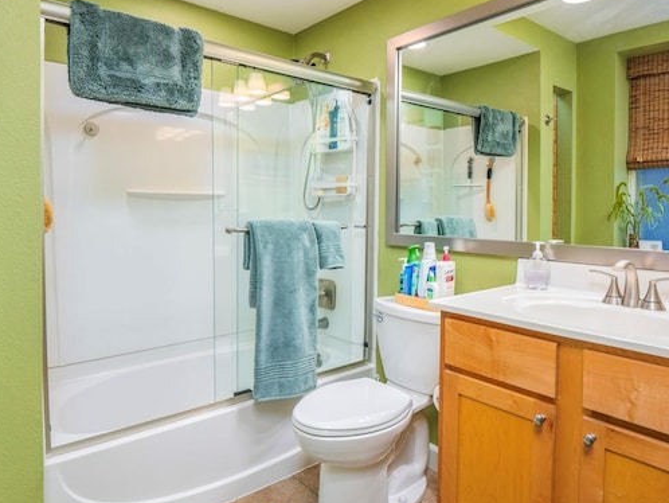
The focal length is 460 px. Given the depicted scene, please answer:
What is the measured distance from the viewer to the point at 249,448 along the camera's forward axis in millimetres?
1985

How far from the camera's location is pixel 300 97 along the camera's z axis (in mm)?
2196

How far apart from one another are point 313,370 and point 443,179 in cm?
105

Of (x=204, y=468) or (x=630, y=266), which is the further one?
(x=204, y=468)

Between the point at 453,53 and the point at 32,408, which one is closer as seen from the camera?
the point at 32,408

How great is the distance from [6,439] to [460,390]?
4.24 ft

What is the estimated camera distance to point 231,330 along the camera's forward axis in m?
2.21

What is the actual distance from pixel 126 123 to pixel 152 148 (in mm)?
175

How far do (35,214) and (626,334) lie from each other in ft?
5.10

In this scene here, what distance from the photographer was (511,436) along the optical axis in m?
1.32

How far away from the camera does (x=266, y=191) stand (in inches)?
84.1

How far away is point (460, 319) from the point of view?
4.71 ft

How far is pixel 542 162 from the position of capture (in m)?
1.77

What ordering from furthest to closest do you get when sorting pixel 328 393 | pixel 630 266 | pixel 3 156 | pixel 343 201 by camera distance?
pixel 343 201
pixel 328 393
pixel 630 266
pixel 3 156

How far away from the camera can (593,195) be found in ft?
5.32

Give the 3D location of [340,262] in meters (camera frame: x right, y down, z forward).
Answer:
(0.03, 0.05, 2.14)

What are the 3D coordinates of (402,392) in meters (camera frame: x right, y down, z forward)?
(0.27, 0.55, 1.84)

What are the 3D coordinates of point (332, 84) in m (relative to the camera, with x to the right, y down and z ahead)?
(-0.01, -0.81, 2.20)

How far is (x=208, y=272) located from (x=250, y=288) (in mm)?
750

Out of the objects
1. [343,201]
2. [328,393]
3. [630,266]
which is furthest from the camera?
[343,201]

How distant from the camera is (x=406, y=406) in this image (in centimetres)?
171

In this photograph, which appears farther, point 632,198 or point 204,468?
point 204,468

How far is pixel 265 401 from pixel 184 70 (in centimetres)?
136
